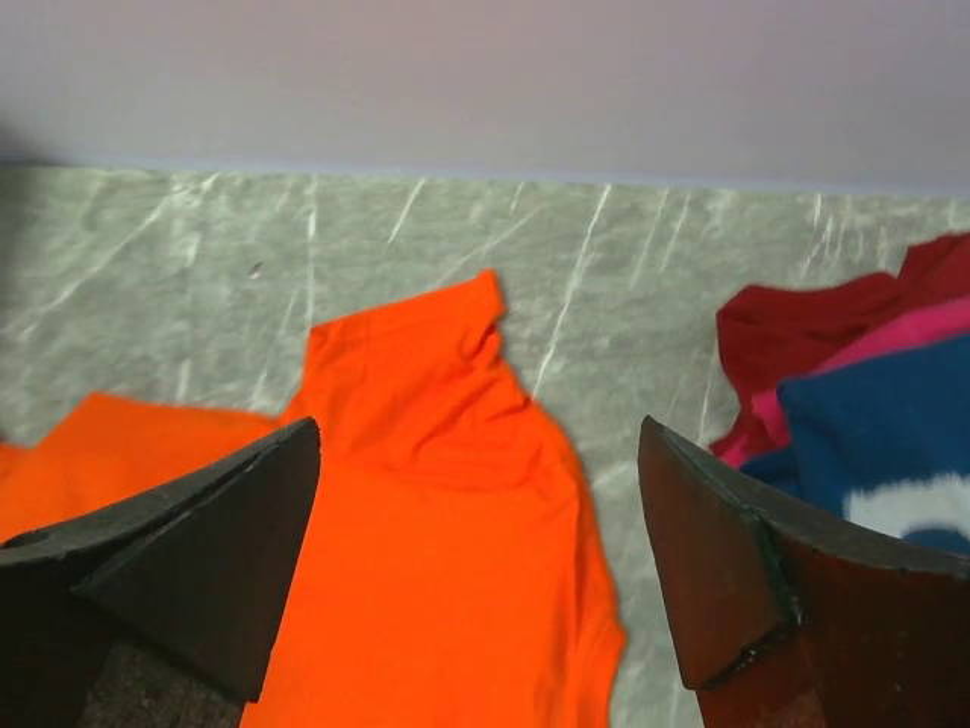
Query: Which side of the frame should the arm head for if it wants to touch the pink t-shirt at [920, 326]: left or right?
(a) left (b) right
Result: b
Query: With the gripper at the image centre, which of its sides is more likely to bump the pink t-shirt at [920, 326], right or left?
(a) left (b) right
Result: b
